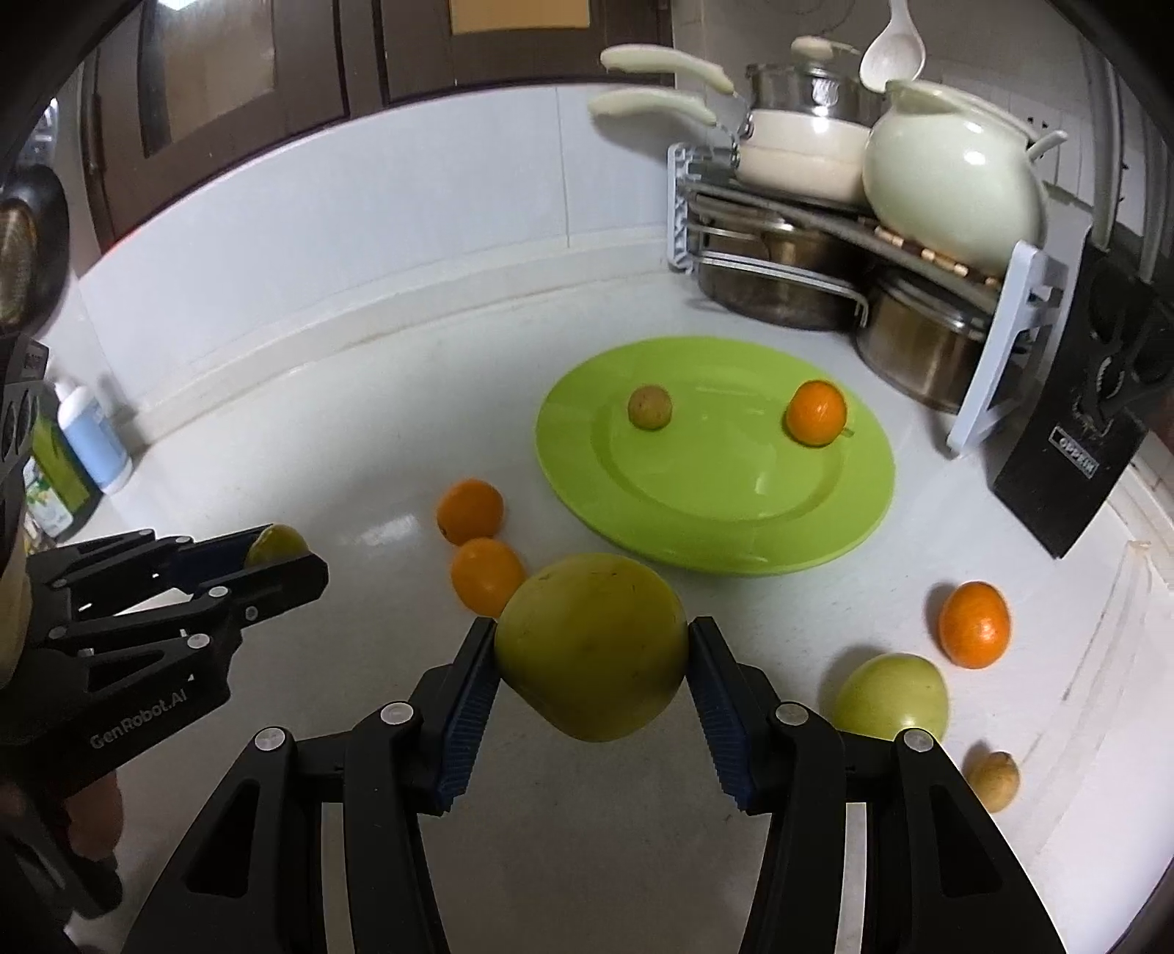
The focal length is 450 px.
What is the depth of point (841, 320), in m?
0.378
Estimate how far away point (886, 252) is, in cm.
23.0
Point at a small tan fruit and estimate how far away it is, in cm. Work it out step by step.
Pixel: (650, 405)
Edge pixels: (650, 384), (650, 430)
Apparent span = 430 − 384 = 46 px
True span ≈ 2.8 cm
Depth = focal length × true span / apparent span = 450 × 2.8 / 46 = 27.4 cm
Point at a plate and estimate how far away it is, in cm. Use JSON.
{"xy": [715, 492], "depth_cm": 23.9}
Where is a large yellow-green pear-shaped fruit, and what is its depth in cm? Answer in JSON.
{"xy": [593, 643], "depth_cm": 9.4}
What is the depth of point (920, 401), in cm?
30.4
